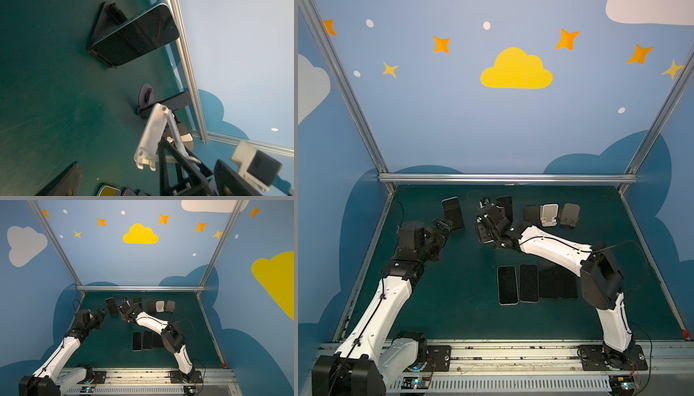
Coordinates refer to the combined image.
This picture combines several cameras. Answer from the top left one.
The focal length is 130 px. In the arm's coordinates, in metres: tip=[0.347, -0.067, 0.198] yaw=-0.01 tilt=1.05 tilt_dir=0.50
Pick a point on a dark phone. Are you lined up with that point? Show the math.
Dark phone: pixel (137, 37)
Where the gripper would land if lowered straight down: (40, 125)
Gap right in the image ≈ 0.100 m
Gap up in the image ≈ 0.127 m
Image right, in the arm's axes = (cos(yaw), sin(yaw)) = (cos(-0.01), sin(-0.01)) = (1.000, -0.010)
Image up, in the arm's axes = (-sin(yaw), cos(yaw)) = (0.010, 1.000)
Move = gap right × image right + gap up × image up = 0.100 × (1.000, -0.010) + 0.127 × (0.010, 1.000) = (0.101, 0.126) m
Goal = tip + move = (0.347, -0.067) + (0.101, 0.126) = (0.448, 0.059) m
Distance to move = √(0.101² + 0.126²) = 0.161 m
Lined up (within 0.02 m)? 0.161 ≥ 0.02, so no
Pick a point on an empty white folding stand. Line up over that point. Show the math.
Empty white folding stand: pixel (151, 133)
Where the gripper would land if lowered straight down: (40, 125)
Gap right in the image ≈ 0.133 m
Gap up in the image ≈ -0.031 m
Image right, in the arm's axes = (cos(yaw), sin(yaw)) = (cos(-0.01), sin(-0.01)) = (1.000, -0.010)
Image up, in the arm's axes = (-sin(yaw), cos(yaw)) = (0.010, 1.000)
Move = gap right × image right + gap up × image up = 0.133 × (1.000, -0.010) + (-0.031) × (0.010, 1.000) = (0.133, -0.032) m
Goal = tip + move = (0.347, -0.067) + (0.133, -0.032) = (0.480, -0.099) m
Distance to move = √(0.133² + (-0.032)²) = 0.137 m
Lined up before moving (within 0.02 m)? 0.137 ≥ 0.02, so no
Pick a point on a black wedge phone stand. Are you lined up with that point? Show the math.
Black wedge phone stand: pixel (104, 20)
Where the gripper would land if lowered straight down: (40, 125)
Gap right in the image ≈ 0.105 m
Gap up in the image ≈ 0.176 m
Image right, in the arm's axes = (cos(yaw), sin(yaw)) = (cos(-0.01), sin(-0.01)) = (1.000, -0.010)
Image up, in the arm's axes = (-sin(yaw), cos(yaw)) = (0.010, 1.000)
Move = gap right × image right + gap up × image up = 0.105 × (1.000, -0.010) + 0.176 × (0.010, 1.000) = (0.107, 0.175) m
Goal = tip + move = (0.347, -0.067) + (0.107, 0.175) = (0.454, 0.108) m
Distance to move = √(0.107² + 0.175²) = 0.205 m
Lined up (within 0.02 m)? 0.205 ≥ 0.02, so no
